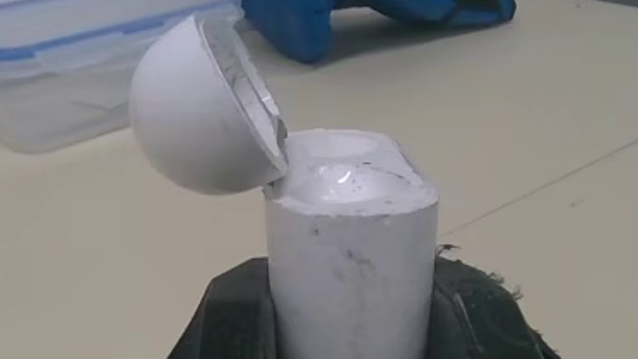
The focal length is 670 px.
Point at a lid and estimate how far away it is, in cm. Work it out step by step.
Pixel: (209, 127)
Edges: (161, 38), (243, 190)
Apparent size = √((243 - 161)² + (190 - 38)²) = 173 px
True size ≈ 2.0 cm
Depth = focal length × true size / apparent size = 670 × 2.0 / 173 = 7.7 cm
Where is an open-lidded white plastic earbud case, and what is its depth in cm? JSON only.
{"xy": [349, 209], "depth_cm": 7.3}
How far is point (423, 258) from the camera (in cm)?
7.7
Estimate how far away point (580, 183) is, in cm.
38.4
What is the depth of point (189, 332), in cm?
7.6
